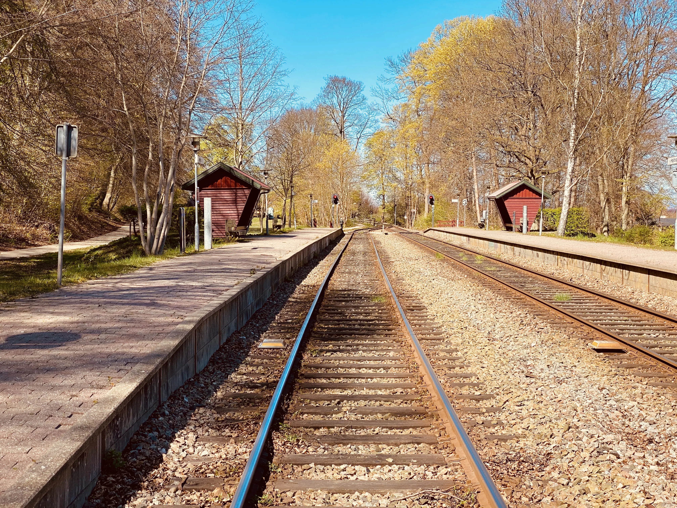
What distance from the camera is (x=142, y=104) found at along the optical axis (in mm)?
16828

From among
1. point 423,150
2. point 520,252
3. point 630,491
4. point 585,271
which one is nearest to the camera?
point 630,491

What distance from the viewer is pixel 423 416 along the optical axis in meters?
4.80

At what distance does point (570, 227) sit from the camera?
102 ft

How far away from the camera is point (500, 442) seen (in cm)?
431

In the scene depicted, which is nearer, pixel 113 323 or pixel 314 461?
pixel 314 461

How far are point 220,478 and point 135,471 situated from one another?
590 mm

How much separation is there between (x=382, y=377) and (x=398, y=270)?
10.9 meters

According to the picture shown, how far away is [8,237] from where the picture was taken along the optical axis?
899 inches

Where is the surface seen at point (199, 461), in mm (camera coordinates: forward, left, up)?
(3949, 970, -1445)

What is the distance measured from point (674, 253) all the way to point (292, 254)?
11.4 m

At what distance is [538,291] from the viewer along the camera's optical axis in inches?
481

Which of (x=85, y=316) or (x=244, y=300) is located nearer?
(x=85, y=316)

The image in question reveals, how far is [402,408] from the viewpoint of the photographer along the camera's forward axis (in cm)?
495

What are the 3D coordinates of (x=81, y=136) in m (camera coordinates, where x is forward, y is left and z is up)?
(16.61, 7.53, 3.45)

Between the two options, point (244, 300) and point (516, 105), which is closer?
point (244, 300)

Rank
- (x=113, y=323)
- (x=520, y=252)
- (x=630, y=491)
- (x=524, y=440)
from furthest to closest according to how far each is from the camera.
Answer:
(x=520, y=252) → (x=113, y=323) → (x=524, y=440) → (x=630, y=491)

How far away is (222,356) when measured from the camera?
6926mm

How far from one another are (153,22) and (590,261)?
1370 centimetres

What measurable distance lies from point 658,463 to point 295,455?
2530mm

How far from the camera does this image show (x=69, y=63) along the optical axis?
46.7 ft

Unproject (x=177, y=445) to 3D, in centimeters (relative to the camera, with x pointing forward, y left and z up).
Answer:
(423, 120, -143)

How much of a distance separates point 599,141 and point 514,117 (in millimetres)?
5480
